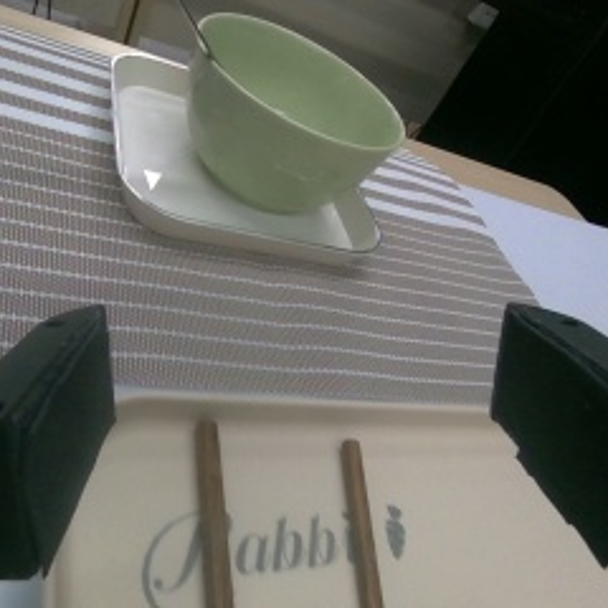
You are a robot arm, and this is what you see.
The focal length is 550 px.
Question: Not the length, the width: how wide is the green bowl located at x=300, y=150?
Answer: About 10.0 cm

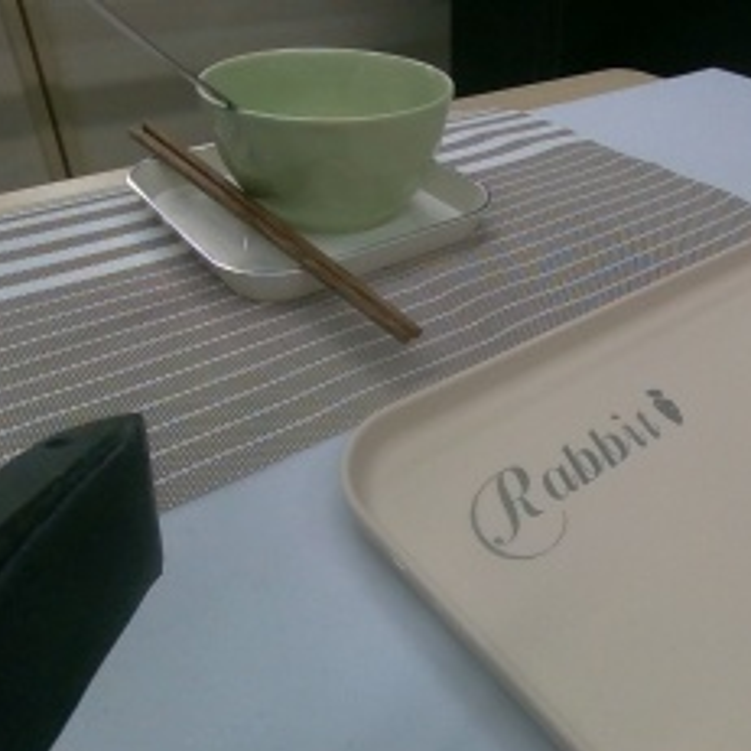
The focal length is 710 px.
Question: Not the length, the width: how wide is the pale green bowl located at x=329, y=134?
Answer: About 9.8 cm

